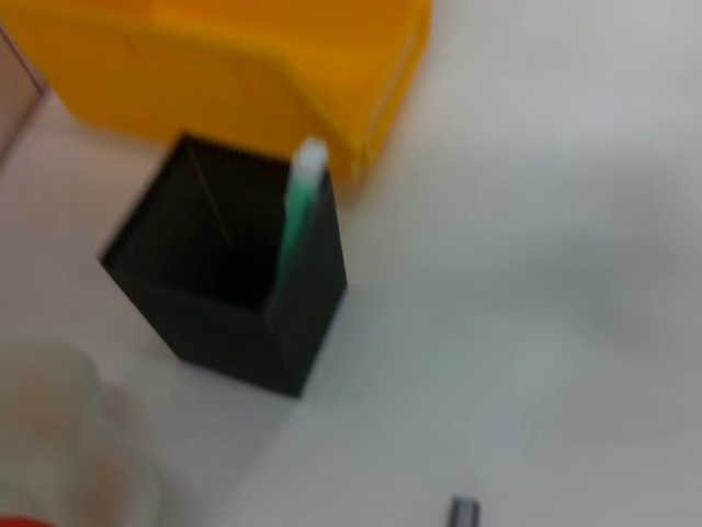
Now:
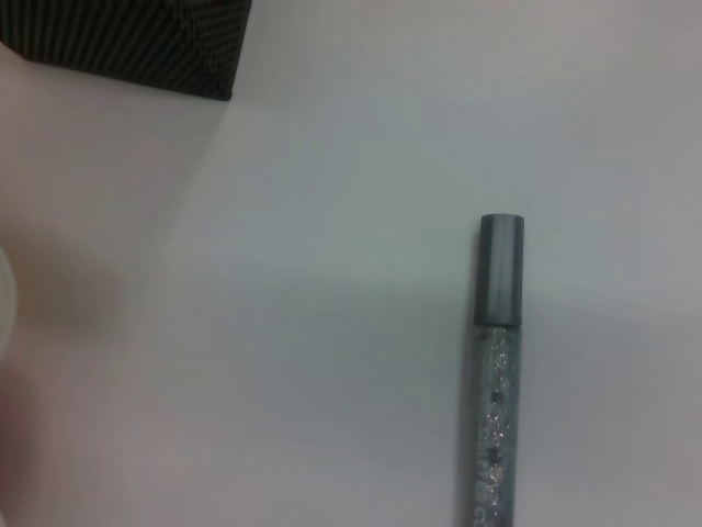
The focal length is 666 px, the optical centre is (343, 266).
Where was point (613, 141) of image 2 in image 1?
[541, 445]
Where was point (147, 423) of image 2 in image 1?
out of view
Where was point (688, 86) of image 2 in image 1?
[591, 415]
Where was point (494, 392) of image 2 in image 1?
out of view
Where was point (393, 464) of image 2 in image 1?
out of view
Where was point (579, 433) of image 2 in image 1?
out of view
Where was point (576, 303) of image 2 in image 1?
out of view
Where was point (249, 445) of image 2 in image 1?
out of view
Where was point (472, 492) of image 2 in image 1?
out of view
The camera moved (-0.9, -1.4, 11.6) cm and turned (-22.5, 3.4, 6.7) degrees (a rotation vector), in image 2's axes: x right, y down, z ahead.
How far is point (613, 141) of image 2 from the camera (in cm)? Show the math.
Same point in image 1: (541, 445)
Lens distortion: small
Without the rotation = (541, 445) rotated by (22.5, -3.4, -6.7) degrees = (499, 157)
Disparity in x = 499 - 613 = -114 px
Pixels from centre = 499 - 343 = 156 px
Depth = (focal length * move right - pixels from centre * move ahead) / disparity = (666 * (-0.9) - 156 * 11.6) / (-114) = (-599.4 - 1809.6) / (-114) = -2409 / (-114) = 21.1 cm
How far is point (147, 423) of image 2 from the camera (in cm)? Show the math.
Same point in image 1: out of view, so can't triangulate
Depth ~ 21.2 cm
